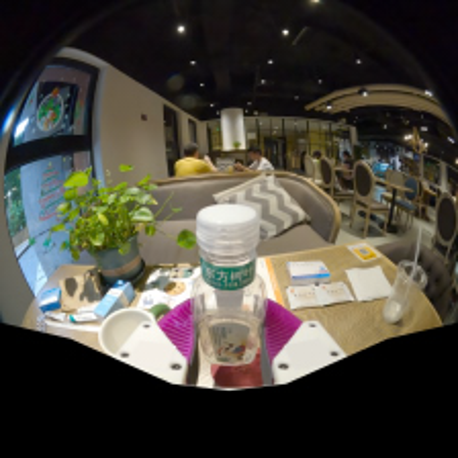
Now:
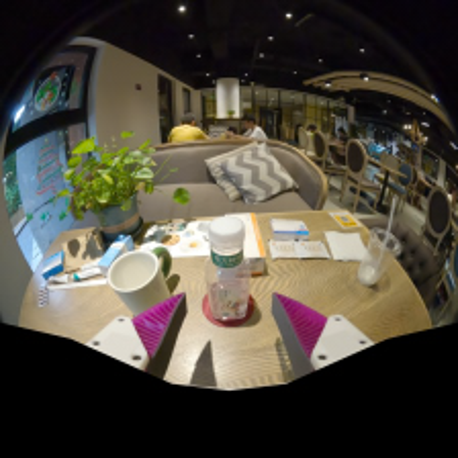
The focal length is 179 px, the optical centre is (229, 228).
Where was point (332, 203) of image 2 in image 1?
[343, 231]
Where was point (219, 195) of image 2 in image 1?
hidden
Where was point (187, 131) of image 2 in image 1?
[191, 164]
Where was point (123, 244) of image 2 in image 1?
[121, 291]
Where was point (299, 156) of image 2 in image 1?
[309, 186]
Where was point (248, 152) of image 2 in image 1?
[256, 185]
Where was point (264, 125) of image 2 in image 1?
[270, 156]
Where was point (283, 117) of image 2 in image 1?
[287, 146]
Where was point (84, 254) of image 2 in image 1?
[82, 295]
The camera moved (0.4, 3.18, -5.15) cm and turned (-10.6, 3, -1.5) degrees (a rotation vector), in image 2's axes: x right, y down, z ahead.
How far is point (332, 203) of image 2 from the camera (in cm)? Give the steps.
In image 1: (343, 231)
Lens distortion: too large to triangulate
Estimated depth ~ 228.1 cm
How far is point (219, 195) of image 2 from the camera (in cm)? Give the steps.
In image 1: hidden, so can't triangulate
Estimated depth ~ 115.7 cm
